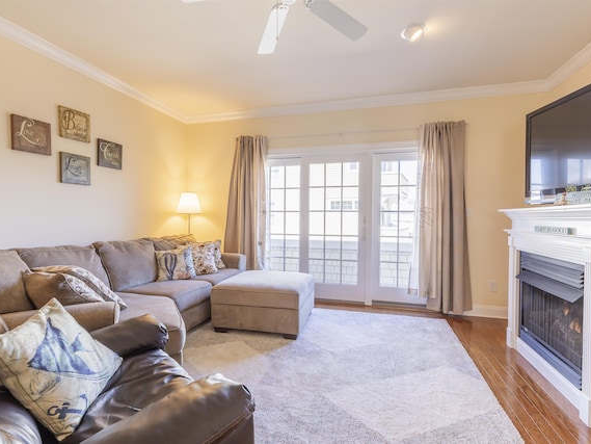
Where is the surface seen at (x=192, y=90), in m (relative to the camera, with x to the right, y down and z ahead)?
(-1.21, -1.53, 3.44)

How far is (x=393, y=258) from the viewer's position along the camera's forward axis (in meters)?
3.71

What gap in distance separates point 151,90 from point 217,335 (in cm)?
286

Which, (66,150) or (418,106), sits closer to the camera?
(66,150)

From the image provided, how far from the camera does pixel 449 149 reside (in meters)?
3.34

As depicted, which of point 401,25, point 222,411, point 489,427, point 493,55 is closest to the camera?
point 222,411

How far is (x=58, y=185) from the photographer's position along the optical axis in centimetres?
267

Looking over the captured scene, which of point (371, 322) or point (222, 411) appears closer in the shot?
point (222, 411)

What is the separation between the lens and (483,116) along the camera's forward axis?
333cm

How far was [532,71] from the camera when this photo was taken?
2917 mm

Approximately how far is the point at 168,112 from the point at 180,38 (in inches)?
68.8

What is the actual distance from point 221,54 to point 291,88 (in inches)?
37.3

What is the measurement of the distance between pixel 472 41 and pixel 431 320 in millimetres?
2675

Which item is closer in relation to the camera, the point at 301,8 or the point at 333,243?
the point at 301,8

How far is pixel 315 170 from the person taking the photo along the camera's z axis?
3963mm

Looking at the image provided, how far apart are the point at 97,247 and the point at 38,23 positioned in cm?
185

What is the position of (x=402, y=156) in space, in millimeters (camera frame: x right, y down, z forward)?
(1327, -812, 3641)

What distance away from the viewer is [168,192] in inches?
161

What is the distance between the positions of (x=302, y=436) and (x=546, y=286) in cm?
197

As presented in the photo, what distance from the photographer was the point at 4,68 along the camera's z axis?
2267mm

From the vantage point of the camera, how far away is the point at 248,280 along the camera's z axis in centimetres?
295

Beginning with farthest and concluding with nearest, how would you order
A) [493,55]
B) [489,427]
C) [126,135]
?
[126,135] → [493,55] → [489,427]

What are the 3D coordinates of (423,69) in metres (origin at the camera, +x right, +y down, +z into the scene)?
(1.26, -1.51, 2.90)
